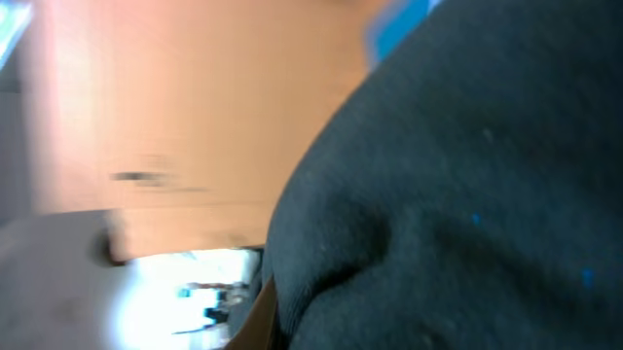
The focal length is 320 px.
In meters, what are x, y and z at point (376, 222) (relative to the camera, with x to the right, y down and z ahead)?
(0.017, 0.012, 0.078)

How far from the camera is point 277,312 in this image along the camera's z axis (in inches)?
2.63

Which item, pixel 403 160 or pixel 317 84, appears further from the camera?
pixel 317 84

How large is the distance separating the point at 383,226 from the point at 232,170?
2.907 feet

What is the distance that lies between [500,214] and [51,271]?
204.4cm

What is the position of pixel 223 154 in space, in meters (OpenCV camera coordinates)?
(-0.245, -0.056, 0.908)

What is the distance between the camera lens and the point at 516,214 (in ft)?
0.227

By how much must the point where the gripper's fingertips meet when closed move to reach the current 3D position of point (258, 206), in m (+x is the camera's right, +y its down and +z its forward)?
(-0.157, 0.068, 0.894)

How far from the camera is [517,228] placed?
69 mm

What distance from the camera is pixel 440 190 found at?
2.98 inches

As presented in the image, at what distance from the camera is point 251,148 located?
933 millimetres

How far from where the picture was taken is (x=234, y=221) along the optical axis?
969mm

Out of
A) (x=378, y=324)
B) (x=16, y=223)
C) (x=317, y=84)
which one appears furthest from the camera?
(x=16, y=223)

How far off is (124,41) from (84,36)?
0.281ft

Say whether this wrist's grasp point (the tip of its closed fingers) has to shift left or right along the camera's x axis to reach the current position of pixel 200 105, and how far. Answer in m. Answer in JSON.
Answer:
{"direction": "left", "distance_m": 0.295}

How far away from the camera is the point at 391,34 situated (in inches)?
25.94

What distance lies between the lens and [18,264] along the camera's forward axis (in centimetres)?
150.6

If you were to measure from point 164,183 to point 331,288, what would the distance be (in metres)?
0.897

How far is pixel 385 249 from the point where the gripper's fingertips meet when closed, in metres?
0.032

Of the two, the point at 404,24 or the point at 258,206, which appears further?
the point at 258,206

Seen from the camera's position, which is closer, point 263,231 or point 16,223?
point 263,231

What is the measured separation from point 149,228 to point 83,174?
0.720ft

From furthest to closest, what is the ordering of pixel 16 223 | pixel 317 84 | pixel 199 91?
pixel 16 223 > pixel 317 84 > pixel 199 91

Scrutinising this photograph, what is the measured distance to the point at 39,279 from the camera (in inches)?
60.86

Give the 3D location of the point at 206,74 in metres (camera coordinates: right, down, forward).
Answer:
(-0.273, -0.267, 0.844)

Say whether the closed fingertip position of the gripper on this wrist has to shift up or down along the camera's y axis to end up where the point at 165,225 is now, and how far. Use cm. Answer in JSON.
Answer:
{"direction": "down", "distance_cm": 11.2}

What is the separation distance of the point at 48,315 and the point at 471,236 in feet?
7.092
